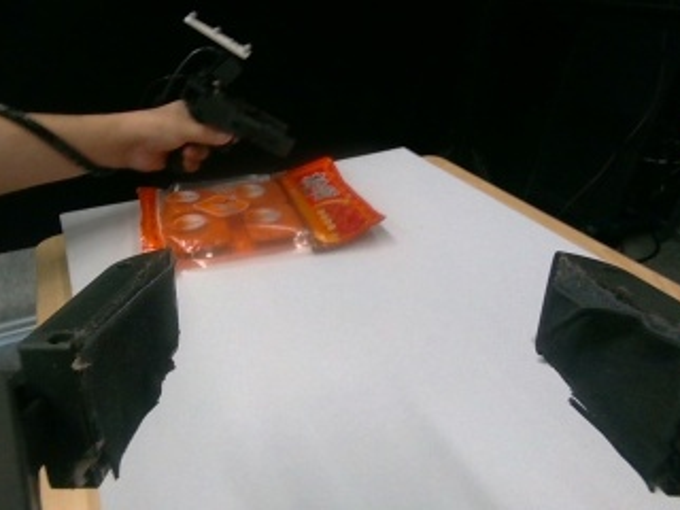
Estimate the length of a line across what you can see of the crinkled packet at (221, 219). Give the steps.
Actual span ~ 25.4 cm
Endpoints: (142, 233), (360, 197)
Apparent span = sqrt((360 - 142)**2 + (233 - 197)**2) = 221 px
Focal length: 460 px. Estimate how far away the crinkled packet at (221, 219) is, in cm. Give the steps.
Depth = focal length * actual span / apparent span = 460 * 25.4 / 221 = 52.9 cm
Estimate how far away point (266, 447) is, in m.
0.301
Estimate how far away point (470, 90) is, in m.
1.513
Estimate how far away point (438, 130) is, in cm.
165.9
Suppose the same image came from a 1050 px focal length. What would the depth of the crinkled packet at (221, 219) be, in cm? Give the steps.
Depth = focal length * actual span / apparent span = 1050 * 25.4 / 221 = 120.7 cm
